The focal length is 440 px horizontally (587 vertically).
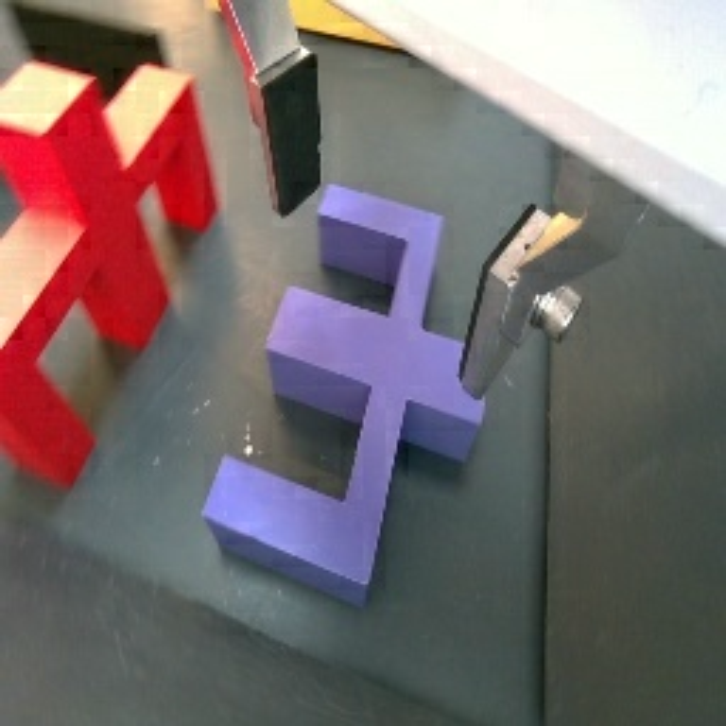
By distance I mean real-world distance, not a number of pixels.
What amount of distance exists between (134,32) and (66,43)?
6.2 cm

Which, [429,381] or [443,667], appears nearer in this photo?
[443,667]

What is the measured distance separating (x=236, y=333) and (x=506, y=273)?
0.174 m

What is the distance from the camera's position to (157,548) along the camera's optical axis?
7.62 inches

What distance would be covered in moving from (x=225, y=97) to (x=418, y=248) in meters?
0.205

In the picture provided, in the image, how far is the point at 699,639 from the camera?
0.140m

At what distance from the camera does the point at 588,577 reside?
6.78 inches

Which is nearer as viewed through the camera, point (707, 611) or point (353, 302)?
point (707, 611)

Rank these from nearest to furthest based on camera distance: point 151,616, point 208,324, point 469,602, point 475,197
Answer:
point 151,616, point 469,602, point 208,324, point 475,197

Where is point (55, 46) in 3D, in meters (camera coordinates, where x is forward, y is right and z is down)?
(0.316, -0.216, -0.171)

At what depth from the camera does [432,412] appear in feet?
0.643

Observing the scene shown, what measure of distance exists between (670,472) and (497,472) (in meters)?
0.070

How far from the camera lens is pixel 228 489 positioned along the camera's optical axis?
0.174 m

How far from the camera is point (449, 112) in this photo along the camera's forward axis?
341mm

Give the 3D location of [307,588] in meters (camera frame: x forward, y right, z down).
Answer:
(0.188, -0.020, 0.072)

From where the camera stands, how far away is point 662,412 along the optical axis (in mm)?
178

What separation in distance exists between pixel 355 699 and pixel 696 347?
6.69 inches

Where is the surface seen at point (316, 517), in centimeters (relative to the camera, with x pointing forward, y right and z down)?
(17.1, -1.5, 4.5)

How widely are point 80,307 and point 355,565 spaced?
19.7cm

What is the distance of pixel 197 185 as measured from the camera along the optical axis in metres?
0.260

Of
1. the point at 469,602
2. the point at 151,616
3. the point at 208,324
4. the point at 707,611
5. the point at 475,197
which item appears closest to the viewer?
the point at 707,611

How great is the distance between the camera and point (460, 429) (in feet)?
0.647

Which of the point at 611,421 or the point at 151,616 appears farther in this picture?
the point at 611,421
